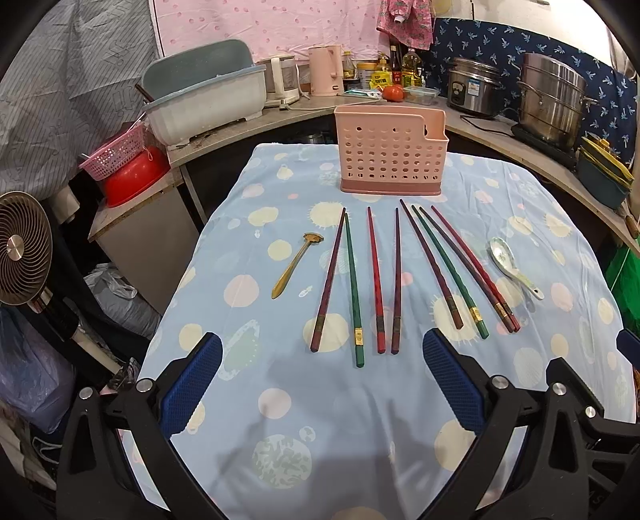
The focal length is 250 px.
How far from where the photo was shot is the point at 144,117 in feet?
2.023

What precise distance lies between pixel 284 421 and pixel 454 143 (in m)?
0.916

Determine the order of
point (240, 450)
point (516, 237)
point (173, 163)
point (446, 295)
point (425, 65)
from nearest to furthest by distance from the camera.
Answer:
point (240, 450), point (446, 295), point (516, 237), point (173, 163), point (425, 65)

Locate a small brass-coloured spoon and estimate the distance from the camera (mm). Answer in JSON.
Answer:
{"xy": [295, 263], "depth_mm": 317}

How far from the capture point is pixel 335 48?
2.385 feet

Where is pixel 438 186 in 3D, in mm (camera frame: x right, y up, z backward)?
(213, 132, -395)

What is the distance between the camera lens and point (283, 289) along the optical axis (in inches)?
11.41

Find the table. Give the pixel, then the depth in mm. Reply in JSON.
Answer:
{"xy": [279, 400], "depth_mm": 195}

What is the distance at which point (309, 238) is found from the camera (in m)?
0.345

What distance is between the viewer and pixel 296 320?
25.8 cm

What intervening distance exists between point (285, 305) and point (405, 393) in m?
0.159

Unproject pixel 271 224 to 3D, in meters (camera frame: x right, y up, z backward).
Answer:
(-0.078, 0.055, -0.378)

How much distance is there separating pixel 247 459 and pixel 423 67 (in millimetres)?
1763

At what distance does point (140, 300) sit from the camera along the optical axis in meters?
0.731

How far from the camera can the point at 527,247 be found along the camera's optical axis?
11.23 inches

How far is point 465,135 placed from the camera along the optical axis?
610 mm

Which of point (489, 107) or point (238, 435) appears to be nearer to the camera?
point (238, 435)

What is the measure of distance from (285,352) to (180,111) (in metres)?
0.706

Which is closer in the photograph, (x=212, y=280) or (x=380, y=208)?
(x=212, y=280)
